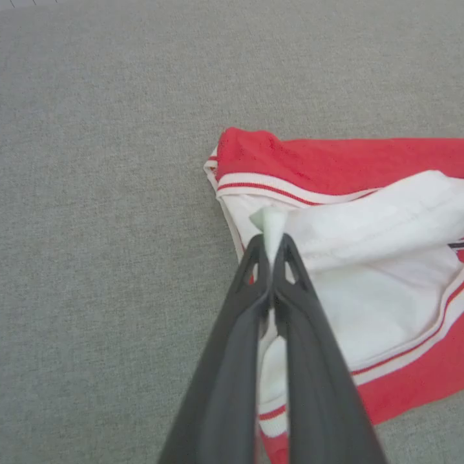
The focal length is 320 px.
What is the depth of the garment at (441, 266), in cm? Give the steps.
Physical size ~ 17.7 cm
Endpoints: (439, 139), (445, 395)
Size in the image = sqrt((445 - 439)**2 + (395 - 139)**2) = 256 px
Depth = focal length * physical size / size in the image = 320 * 17.7 / 256 = 22.1 cm
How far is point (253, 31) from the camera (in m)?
0.30
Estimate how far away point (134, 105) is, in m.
0.25
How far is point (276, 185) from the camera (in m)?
0.20
